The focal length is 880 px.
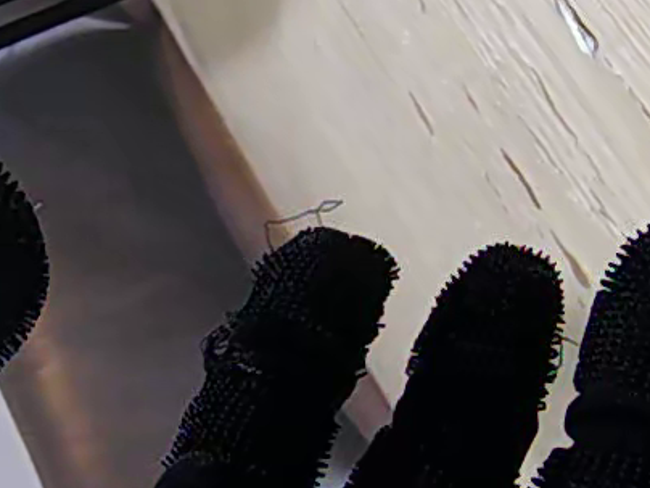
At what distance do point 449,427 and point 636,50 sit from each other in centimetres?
12.9

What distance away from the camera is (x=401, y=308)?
0.447m

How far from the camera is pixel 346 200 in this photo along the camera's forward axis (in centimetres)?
44.8

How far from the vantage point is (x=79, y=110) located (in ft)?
2.066

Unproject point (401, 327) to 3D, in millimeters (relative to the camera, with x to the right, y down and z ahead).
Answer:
(38, 43, 458)

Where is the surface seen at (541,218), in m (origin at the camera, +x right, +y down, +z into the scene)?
(0.068, -0.008, 0.283)

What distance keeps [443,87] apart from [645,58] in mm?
100

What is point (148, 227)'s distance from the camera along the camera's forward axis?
0.605m

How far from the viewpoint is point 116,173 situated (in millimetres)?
617

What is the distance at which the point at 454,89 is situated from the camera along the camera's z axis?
29.5cm

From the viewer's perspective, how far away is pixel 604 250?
0.260 meters

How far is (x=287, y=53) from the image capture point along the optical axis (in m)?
0.432

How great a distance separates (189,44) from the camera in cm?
60.2

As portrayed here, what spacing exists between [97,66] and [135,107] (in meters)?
0.044

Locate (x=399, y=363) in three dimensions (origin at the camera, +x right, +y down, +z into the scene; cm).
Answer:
(4.0, 6.5, 48.7)
